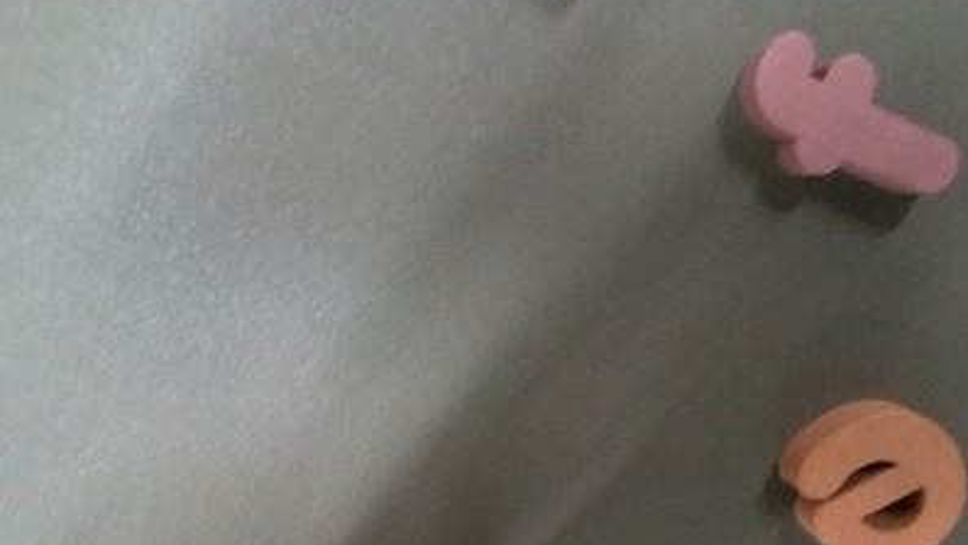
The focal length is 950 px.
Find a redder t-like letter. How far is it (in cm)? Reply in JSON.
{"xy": [849, 140], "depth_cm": 13.6}
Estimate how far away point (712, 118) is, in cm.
14.1
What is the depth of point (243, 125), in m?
0.141
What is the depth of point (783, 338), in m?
0.147
